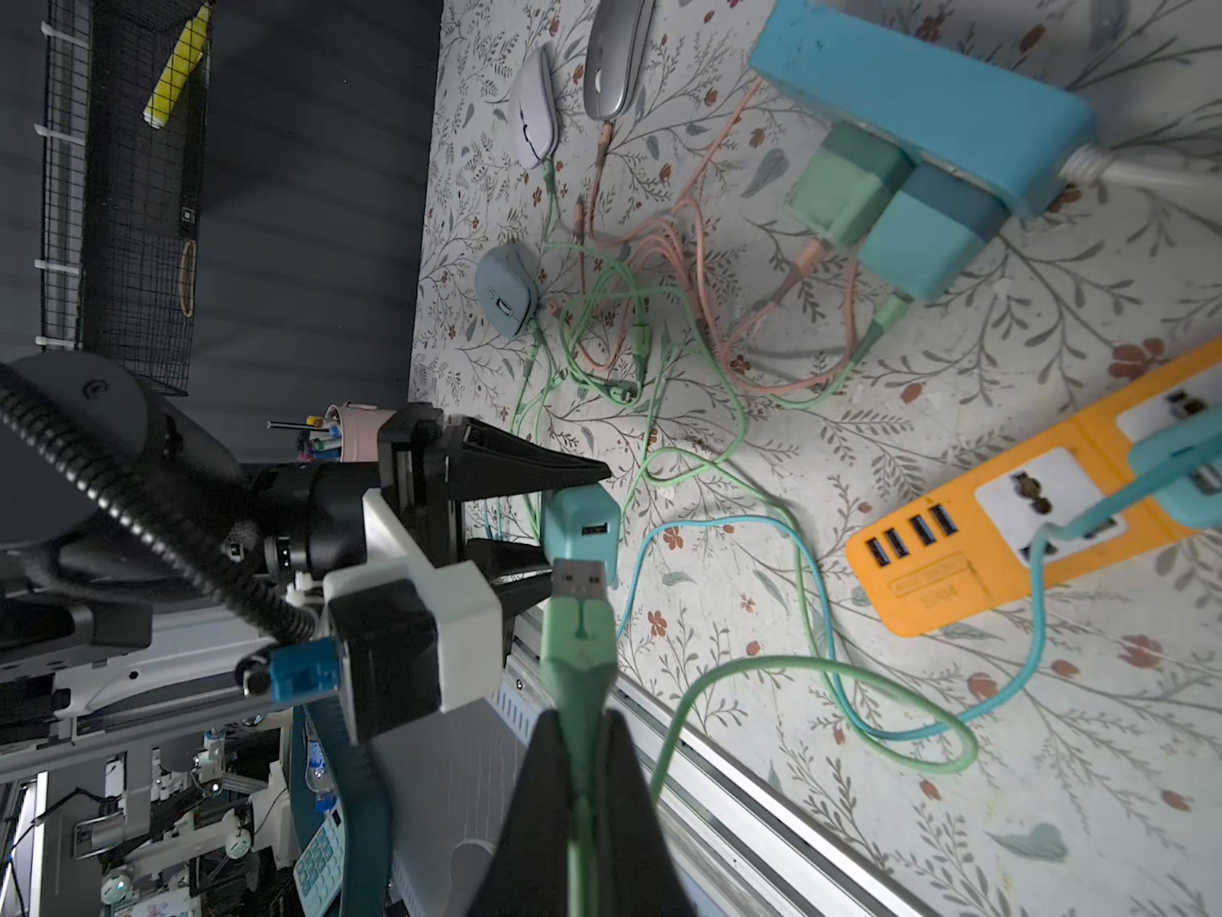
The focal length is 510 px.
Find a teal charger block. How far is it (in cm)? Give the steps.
Pixel: (577, 526)
Endpoints: (542, 531), (619, 536)
Size in the image = sqrt((619 - 542)^2 + (536 - 531)^2) = 77 px
Actual size: about 3.5 cm
Depth = focal length * actual size / size in the image = 510 * 3.5 / 77 = 23.2 cm
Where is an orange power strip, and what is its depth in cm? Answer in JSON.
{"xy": [939, 562], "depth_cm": 22.5}
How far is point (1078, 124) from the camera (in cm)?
18.1
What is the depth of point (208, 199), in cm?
62.4
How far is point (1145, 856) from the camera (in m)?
0.198
